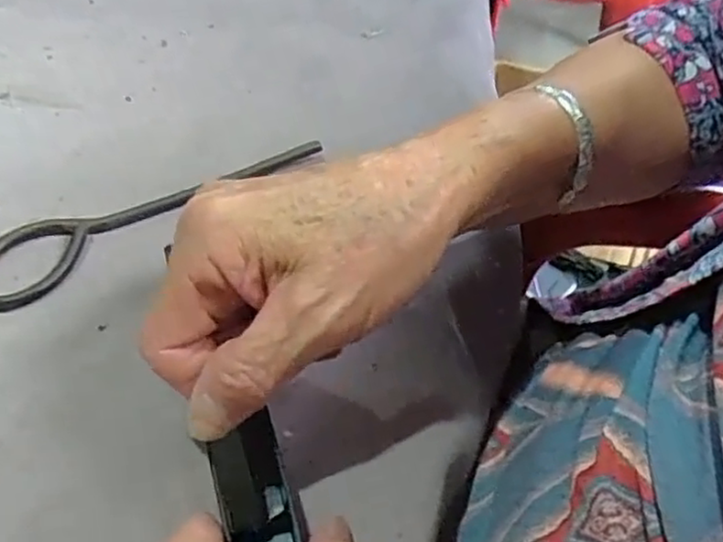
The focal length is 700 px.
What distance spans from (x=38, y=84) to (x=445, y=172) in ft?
0.945

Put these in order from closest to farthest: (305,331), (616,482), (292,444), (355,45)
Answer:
1. (305,331)
2. (616,482)
3. (292,444)
4. (355,45)

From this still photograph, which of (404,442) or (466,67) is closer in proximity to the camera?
(404,442)

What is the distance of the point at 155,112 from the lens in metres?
0.396

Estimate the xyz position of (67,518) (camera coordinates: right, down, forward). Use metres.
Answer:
(-0.103, 0.087, 0.245)

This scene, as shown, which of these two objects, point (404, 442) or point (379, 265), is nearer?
point (379, 265)

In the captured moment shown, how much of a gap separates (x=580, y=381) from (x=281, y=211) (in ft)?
0.532

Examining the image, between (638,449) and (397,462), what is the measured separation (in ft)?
0.285

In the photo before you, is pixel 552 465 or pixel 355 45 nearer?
pixel 552 465

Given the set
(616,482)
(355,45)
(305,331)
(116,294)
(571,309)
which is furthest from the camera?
(355,45)

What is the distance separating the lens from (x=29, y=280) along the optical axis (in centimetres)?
31.1

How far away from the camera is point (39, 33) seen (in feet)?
1.417

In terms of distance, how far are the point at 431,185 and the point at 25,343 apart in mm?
184

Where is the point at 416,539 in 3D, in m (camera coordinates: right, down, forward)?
(0.020, 0.099, 0.258)

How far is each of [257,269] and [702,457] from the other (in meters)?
0.154

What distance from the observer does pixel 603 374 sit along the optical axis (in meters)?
0.292

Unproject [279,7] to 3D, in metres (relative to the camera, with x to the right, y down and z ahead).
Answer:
(-0.055, -0.178, 0.471)

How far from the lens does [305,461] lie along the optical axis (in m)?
0.264

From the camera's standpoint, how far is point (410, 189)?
0.220m

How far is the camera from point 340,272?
8.25 inches

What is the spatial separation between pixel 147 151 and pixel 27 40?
0.126 meters

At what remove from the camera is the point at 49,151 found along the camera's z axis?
37.2 centimetres

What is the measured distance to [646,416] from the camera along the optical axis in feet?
0.819
